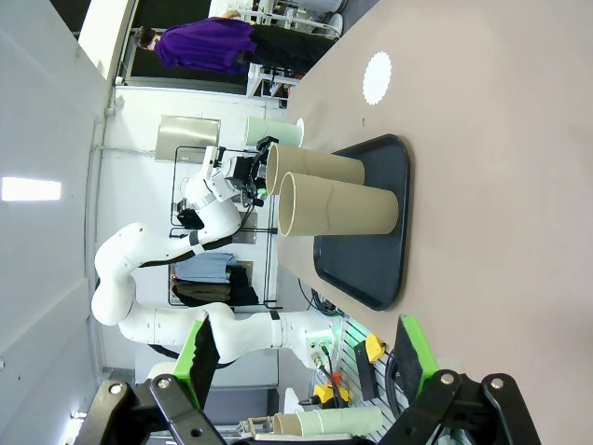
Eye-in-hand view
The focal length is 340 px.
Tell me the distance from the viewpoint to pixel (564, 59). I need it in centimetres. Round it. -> 20 centimetres
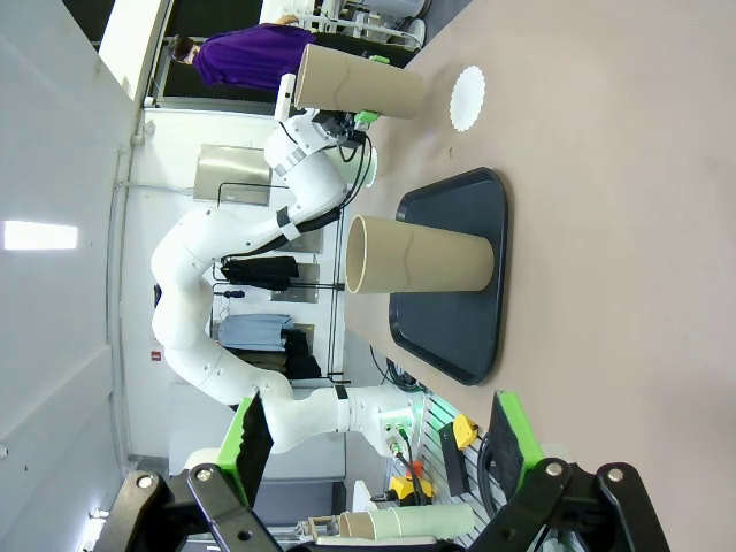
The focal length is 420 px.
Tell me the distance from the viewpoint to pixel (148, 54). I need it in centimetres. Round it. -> 358 centimetres
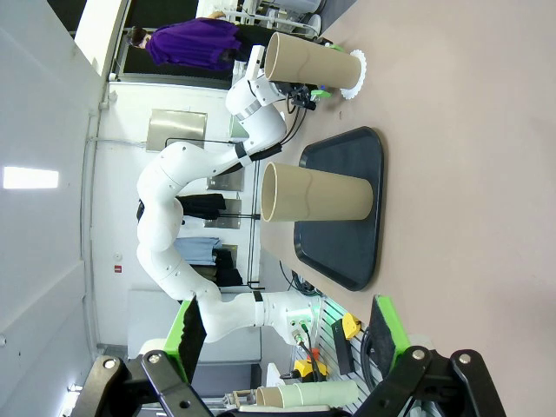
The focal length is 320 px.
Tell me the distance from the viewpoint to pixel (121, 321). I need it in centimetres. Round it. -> 388 centimetres
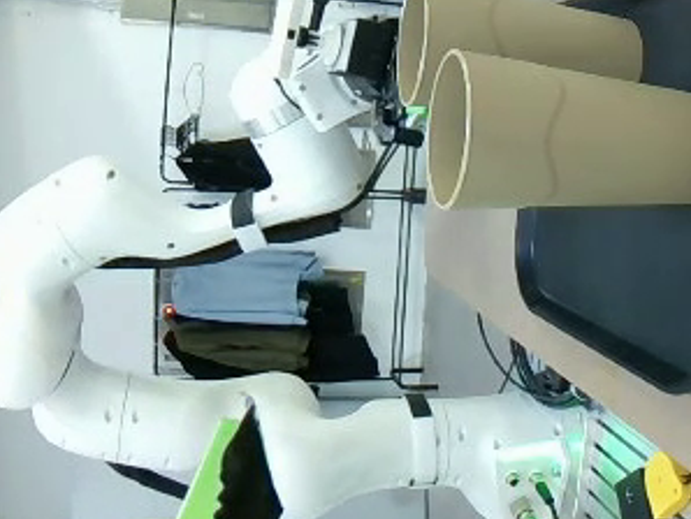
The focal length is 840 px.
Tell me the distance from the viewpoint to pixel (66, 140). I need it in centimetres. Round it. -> 412 centimetres
